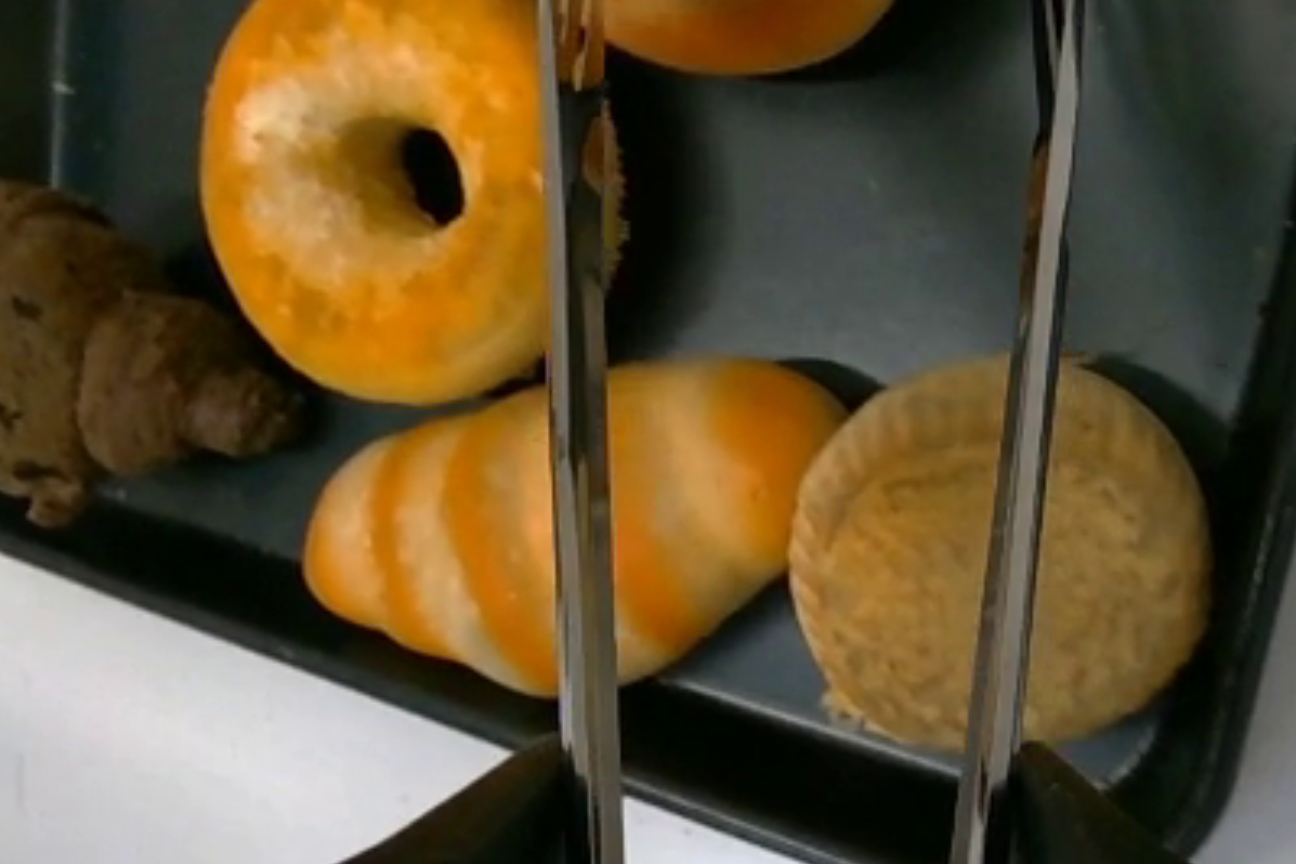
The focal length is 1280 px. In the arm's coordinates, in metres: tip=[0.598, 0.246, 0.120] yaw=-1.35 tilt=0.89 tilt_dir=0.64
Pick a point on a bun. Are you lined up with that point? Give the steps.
Bun: pixel (1105, 550)
Spot straight below the gripper: (959, 701)
Gap right in the picture ~ 0.022 m
Gap up in the picture ~ 0.024 m
Picture right, in the arm's axes = (cos(yaw), sin(yaw)) = (cos(-1.35), sin(-1.35)) = (0.219, -0.976)
Picture up, in the arm's axes = (-sin(yaw), cos(yaw)) = (0.976, 0.219)
Move = gap right * picture right + gap up * picture up = 0.022 * (0.219, -0.976) + 0.024 * (0.976, 0.219) = (0.028, -0.016) m
Goal = tip + move = (0.598, 0.246) + (0.028, -0.016) = (0.626, 0.230) m
Length of the move = sqrt(0.028**2 + (-0.016)**2) = 0.032 m
Lined up (within 0.02 m)? 0.032 >= 0.02, so no
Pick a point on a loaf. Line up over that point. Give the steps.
Loaf: pixel (472, 527)
Spot straight below the gripper: (959, 701)
Gap right in the picture ~ -0.096 m
Gap up in the picture ~ 0.026 m
Picture right, in the arm's axes = (cos(yaw), sin(yaw)) = (cos(-1.35), sin(-1.35)) = (0.219, -0.976)
Picture up, in the arm's axes = (-sin(yaw), cos(yaw)) = (0.976, 0.219)
Move = gap right * picture right + gap up * picture up = -0.096 * (0.219, -0.976) + 0.026 * (0.976, 0.219) = (0.004, 0.099) m
Goal = tip + move = (0.598, 0.246) + (0.004, 0.099) = (0.602, 0.345) m
Length of the move = sqrt(0.004**2 + 0.099**2) = 0.099 m
Lined up before moving (within 0.02 m)? 0.099 >= 0.02, so no
